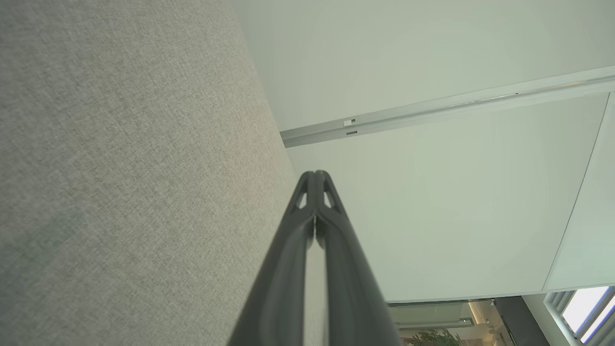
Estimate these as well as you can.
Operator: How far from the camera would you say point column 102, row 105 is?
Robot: 13.5 cm
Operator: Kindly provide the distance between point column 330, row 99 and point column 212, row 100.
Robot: 49.5 cm
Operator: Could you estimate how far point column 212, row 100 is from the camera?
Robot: 23.8 cm
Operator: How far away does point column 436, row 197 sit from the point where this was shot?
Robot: 80.9 cm
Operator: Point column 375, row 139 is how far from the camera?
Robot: 73.9 cm
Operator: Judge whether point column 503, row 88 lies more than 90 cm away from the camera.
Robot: No
